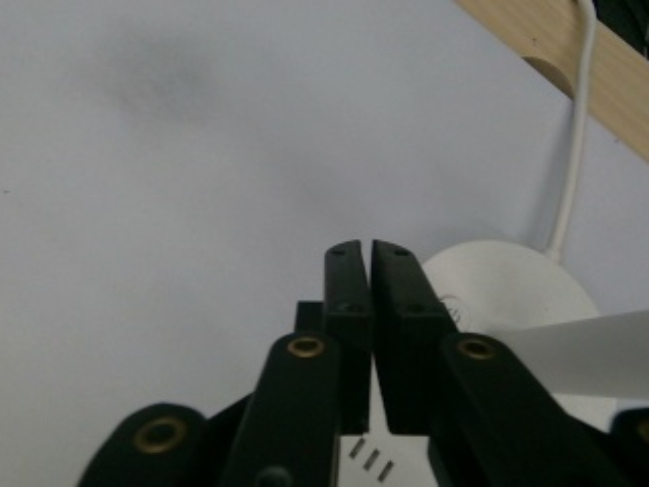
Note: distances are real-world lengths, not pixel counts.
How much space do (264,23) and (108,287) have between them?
157 millimetres

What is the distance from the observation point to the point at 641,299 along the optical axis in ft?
0.728

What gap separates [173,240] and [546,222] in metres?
0.184

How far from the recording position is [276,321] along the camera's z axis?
191 mm

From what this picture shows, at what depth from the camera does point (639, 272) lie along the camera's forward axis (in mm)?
226

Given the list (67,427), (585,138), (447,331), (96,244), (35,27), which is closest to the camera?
(447,331)

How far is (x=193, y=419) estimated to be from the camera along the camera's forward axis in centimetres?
5.8

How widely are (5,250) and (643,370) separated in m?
0.229

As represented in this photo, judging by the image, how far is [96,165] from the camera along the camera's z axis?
7.86 inches

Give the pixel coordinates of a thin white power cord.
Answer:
(574, 130)

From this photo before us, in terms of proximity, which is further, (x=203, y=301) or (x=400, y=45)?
(x=400, y=45)

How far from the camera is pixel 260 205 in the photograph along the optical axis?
0.674ft

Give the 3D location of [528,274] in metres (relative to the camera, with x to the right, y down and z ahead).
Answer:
(0.087, 0.013, 0.188)

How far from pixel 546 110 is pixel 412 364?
0.738ft

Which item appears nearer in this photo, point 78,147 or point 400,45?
point 78,147

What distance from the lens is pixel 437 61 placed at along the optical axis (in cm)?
24.5

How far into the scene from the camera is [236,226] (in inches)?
7.92

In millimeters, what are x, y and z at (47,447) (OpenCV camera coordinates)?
(-106, 78, 166)
